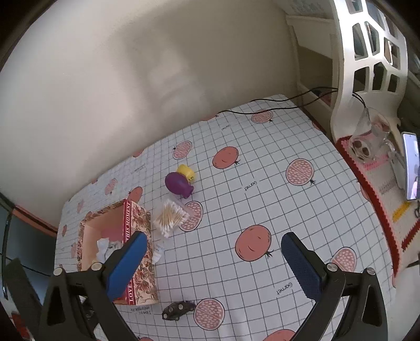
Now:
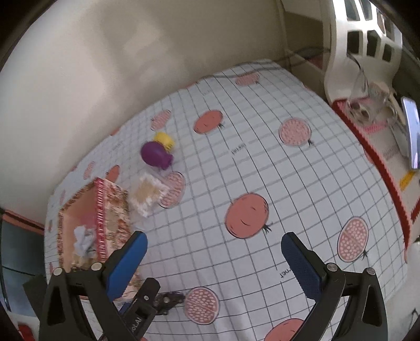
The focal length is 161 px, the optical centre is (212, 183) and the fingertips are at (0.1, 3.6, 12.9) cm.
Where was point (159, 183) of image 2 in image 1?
[180, 210]
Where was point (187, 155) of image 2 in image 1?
[206, 188]
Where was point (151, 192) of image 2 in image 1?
[173, 217]
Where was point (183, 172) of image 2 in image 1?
[202, 202]
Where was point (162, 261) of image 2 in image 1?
[179, 275]
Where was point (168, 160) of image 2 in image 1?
[190, 191]
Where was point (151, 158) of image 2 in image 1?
[174, 188]
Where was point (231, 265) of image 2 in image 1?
[237, 282]
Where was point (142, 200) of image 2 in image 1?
[165, 223]
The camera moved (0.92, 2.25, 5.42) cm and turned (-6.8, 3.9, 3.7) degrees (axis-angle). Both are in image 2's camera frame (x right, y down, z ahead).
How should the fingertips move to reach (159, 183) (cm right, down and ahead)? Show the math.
In image 1: (180, 210)
Lens distortion: too large to triangulate
Depth ≈ 28.3 cm
Right of the camera ≈ -9.8 cm
Down from the camera ≈ 0.0 cm
From the fingertips = (right, down, depth) − fingertips = (-9.8, 0.0, 28.3) − (0.1, 3.6, 12.9) = (-9.9, -3.6, 15.4) cm
Between the fingers? no
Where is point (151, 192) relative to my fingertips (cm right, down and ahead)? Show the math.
In image 1: (173, 217)
Lens distortion: too large to triangulate
Depth ≈ 27.9 cm
Right of the camera ≈ -11.2 cm
Down from the camera ≈ 1.7 cm
From the fingertips = (right, down, depth) − fingertips = (-11.2, 1.7, 27.9) − (0.1, 3.6, 12.9) = (-11.3, -1.9, 15.0) cm
Between the fingers? no
